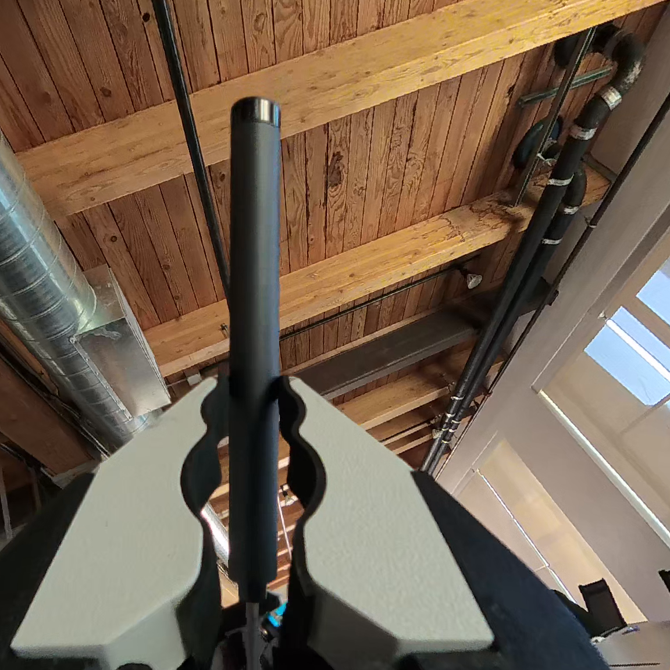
Find the distance between the spot at pixel <623, 430> and the camera. Roughly is fine. Reply in plain English.
=> From the viewpoint of this photo, the spot at pixel <623, 430> is 4.6 metres away.
distance from camera to the spot at pixel <398, 221>? Roughly is fine. Reply in plain English.
=> The estimated depth of the spot at pixel <398, 221> from the camera is 3.4 metres.
how far apart the black electric screwdriver at <253, 281> and the spot at pixel <430, 102>
Roughly is fine. Reply in plain English.
=> Measured point to point, the black electric screwdriver at <253, 281> and the spot at pixel <430, 102> are 3.0 metres apart.
From the camera's point of view, is the spot at pixel <668, 82> or the black electric screwdriver at <253, 281> farther away? Reply in plain English.
=> Of the two, the black electric screwdriver at <253, 281> and the spot at pixel <668, 82>, the farther is the spot at pixel <668, 82>.
please estimate depth for the spot at pixel <421, 15>
Roughly is fine. Reply in plain English.
=> From the look of it, the spot at pixel <421, 15> is 2.5 metres from the camera.
I'm trying to tell which is farther from the camera, the spot at pixel <430, 102> or the spot at pixel <655, 19>. Reply in plain English.
=> Of the spot at pixel <430, 102> and the spot at pixel <655, 19>, the more remote from the camera is the spot at pixel <655, 19>.
what is distance of the spot at pixel <160, 452> to the camera
Roughly is fine. Reply in plain English.
=> The spot at pixel <160, 452> has a depth from the camera of 0.1 metres.
Estimate the real-world distance between the spot at pixel <623, 430> and the spot at pixel <160, 452>. Roughly is fine. Reply in plain English.
=> Between the spot at pixel <623, 430> and the spot at pixel <160, 452>, the distance is 5.2 metres.
